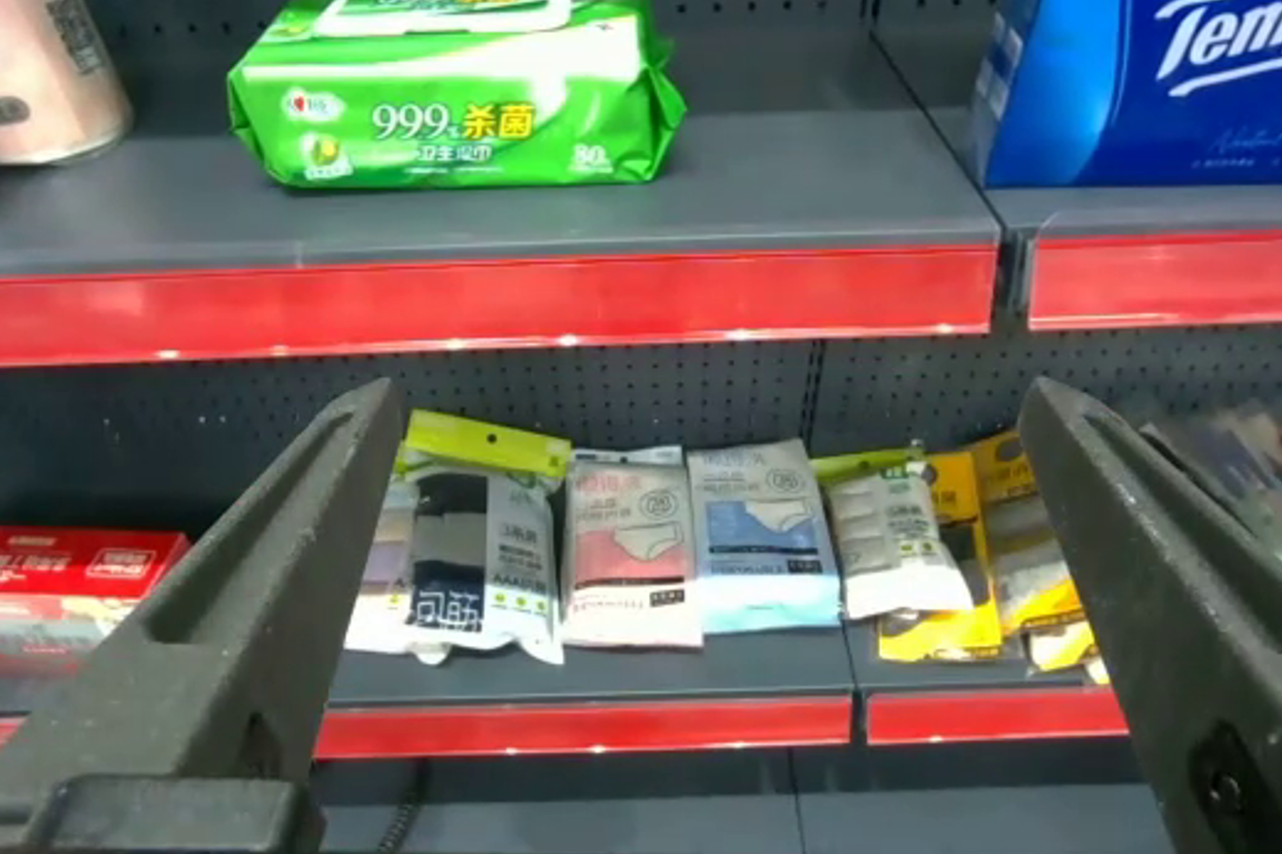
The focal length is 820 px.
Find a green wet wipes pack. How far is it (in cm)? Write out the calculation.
Location: (455, 92)
Edge pixels: (228, 91), (680, 91)
Size in the image = 680 - 228 = 452 px
Actual size ~ 20.4 cm
Distance from the camera = focal length * actual size / size in the image = 820 * 20.4 / 452 = 37.0 cm
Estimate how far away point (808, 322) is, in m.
0.361
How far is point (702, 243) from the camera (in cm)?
35.2
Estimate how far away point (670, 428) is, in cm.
81.7
